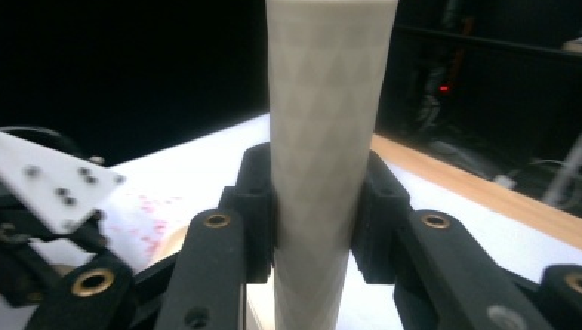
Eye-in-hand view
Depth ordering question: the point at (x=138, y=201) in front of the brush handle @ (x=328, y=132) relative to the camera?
No
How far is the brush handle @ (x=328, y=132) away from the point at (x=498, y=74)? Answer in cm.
186.3 centimeters
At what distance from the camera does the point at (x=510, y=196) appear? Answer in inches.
17.8 inches
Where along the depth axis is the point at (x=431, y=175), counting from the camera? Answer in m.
0.490 meters
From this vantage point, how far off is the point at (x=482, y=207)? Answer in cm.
40.2 centimeters
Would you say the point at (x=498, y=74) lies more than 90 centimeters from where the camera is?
Yes
